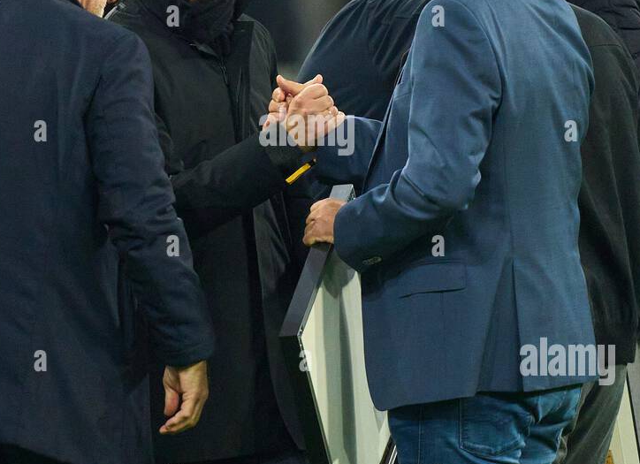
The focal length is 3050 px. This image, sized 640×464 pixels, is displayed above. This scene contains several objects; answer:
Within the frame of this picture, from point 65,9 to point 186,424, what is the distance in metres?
0.69

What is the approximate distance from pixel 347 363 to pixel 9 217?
102 cm

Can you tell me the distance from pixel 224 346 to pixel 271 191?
13.0 inches

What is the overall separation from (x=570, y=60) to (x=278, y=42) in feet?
27.8

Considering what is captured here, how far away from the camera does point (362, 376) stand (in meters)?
5.40

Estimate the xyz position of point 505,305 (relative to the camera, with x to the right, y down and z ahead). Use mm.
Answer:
(262, 104, 4313)

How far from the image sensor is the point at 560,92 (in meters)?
4.40

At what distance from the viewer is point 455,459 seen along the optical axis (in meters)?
4.28

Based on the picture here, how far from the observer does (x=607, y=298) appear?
4.81 m

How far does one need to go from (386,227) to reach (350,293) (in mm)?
1068

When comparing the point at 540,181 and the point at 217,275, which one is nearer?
the point at 540,181

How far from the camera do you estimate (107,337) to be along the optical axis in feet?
14.9

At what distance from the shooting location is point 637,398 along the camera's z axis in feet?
18.0

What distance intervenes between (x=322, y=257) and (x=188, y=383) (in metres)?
0.43

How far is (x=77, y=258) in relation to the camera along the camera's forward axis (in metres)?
4.49

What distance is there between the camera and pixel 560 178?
4407 millimetres

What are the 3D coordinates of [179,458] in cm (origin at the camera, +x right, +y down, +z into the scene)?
(-24, 38, 510)

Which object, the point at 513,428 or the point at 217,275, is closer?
the point at 513,428

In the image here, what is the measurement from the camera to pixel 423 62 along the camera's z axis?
168 inches

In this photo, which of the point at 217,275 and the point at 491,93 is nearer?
the point at 491,93

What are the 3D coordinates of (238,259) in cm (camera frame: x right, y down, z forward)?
(-14, 5, 523)
